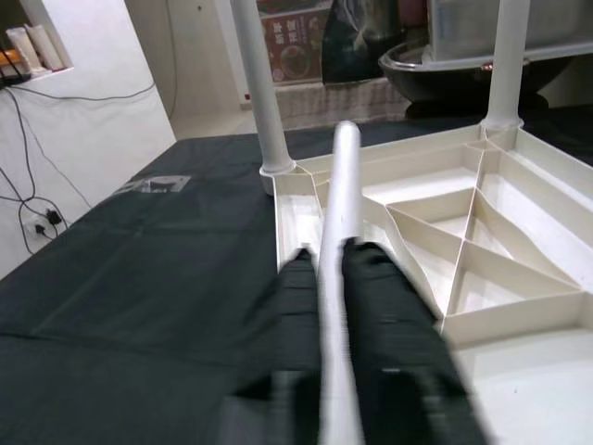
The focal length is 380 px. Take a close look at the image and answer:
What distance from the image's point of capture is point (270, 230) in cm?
49.5

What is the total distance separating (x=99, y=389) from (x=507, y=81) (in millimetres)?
596

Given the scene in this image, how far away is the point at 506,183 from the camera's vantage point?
1.430 feet

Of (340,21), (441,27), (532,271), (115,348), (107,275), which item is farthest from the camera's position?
(340,21)

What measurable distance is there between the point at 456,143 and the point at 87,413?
0.545 m

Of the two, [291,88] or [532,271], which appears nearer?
[532,271]

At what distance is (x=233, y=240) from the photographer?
0.490 m

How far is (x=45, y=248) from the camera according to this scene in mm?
556

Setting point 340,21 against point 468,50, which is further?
point 340,21

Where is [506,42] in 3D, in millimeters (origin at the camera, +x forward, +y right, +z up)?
(486, 274, 227)

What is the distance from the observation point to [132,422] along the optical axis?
294 millimetres

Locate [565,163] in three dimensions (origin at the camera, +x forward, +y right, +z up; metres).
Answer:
(0.415, 0.301, 0.059)

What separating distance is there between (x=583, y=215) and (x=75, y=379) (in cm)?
48.7

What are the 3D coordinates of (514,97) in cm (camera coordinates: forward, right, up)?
(51.4, 30.2, 16.3)

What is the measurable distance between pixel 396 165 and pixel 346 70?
2.072 feet

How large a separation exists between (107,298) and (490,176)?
0.480 m

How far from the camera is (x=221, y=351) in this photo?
0.339 m

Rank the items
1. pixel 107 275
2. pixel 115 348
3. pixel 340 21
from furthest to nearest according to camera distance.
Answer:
pixel 340 21, pixel 107 275, pixel 115 348

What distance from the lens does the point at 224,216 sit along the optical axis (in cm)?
54.8

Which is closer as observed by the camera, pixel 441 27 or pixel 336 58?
pixel 441 27

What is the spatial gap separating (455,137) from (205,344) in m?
0.443

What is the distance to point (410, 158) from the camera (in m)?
0.525

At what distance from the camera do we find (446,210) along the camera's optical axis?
1.333ft
